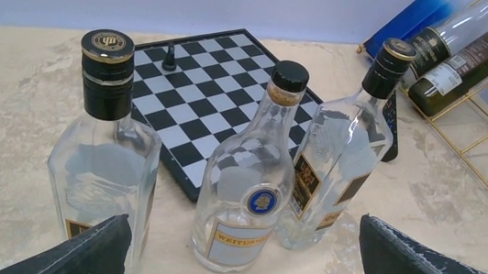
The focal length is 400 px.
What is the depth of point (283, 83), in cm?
29.6
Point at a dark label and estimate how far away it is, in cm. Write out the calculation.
Position in the image: (428, 43)
Edge pixels: (415, 37), (435, 66)
Apparent size = √((435 - 415)² + (66 - 37)²) = 35 px
Physical size ≈ 6.9 cm
Distance = focal length · physical size / apparent size = 400 · 6.9 / 35 = 78.9 cm
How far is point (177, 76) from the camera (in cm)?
63.3
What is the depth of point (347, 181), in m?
0.41
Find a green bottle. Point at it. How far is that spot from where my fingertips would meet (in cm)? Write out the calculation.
Where the fingertips would meet: pixel (244, 222), depth ≈ 14.8 cm
Green bottle: pixel (444, 84), depth ≈ 73.1 cm
Forward = object depth - fingertip depth = 73.1 - 14.8 = 58.3 cm
Right of the fingertips ≈ 34.1 cm
Down from the fingertips ≈ -16.0 cm
Total distance = √(forward² + right² + down²) = √(58.3² + 34.1² + (-16.0)²) = 69.4 cm
